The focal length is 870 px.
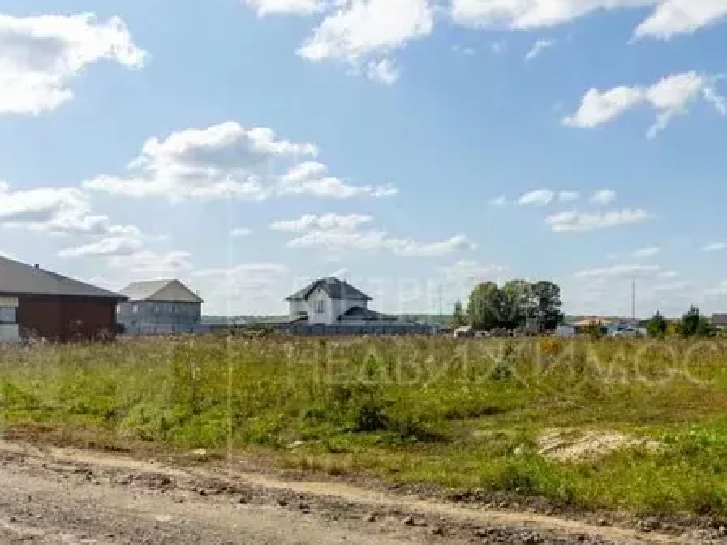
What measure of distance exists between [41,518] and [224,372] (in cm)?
1135

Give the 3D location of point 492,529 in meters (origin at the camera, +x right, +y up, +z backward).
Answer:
(1.00, -2.01, -6.63)

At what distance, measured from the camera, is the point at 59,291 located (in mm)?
36795

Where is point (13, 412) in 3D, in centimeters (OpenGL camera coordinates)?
(-577, -234, -1418)

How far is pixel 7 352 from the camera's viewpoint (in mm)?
24371

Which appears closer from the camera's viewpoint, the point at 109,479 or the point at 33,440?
the point at 109,479

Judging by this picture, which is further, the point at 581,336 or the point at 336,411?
the point at 581,336

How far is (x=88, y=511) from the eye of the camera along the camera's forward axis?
23.5ft

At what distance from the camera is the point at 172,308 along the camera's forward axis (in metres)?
69.8

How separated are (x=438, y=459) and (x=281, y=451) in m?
2.09

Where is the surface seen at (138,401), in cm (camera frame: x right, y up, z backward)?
(-379, -220, -1449)

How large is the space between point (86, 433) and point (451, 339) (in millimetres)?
26871

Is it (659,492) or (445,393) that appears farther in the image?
(445,393)

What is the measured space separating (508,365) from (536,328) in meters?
40.8

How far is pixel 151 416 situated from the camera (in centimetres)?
1308

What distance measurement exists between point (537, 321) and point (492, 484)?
64.1 m

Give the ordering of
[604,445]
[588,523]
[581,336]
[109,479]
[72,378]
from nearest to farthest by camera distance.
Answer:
[588,523] → [109,479] → [604,445] → [72,378] → [581,336]

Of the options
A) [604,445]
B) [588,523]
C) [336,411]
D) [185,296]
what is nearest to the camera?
[588,523]

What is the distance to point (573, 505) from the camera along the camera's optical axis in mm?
7425

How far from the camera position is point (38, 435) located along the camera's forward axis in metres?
11.8

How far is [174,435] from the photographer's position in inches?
463

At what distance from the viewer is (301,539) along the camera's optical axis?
20.7 ft

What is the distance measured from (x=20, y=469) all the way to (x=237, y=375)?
8557 mm
